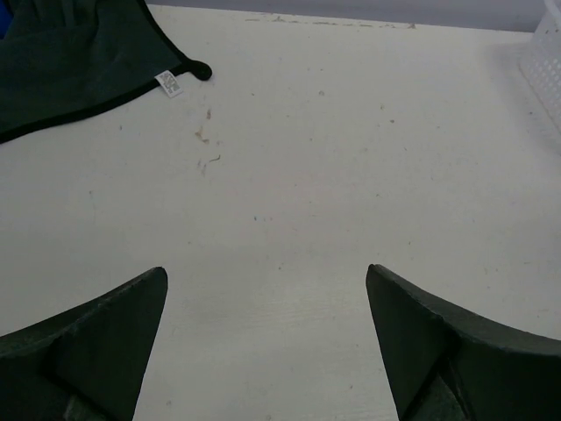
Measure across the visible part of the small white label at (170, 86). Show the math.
True size ≈ 3.4 cm
Opposite edges: (162, 73), (176, 94)
Size in the image = √((176 - 162)² + (94 - 73)²) = 25 px
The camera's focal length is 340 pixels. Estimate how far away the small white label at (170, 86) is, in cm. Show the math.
Depth = focal length · true size / size in the image = 340 · 3.4 / 25 = 46.2 cm
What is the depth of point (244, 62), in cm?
48.3
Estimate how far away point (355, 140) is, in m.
0.46
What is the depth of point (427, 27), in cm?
58.1
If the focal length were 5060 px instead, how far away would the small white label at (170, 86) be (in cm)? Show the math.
Depth = focal length · true size / size in the image = 5060 · 3.4 / 25 = 688.2 cm
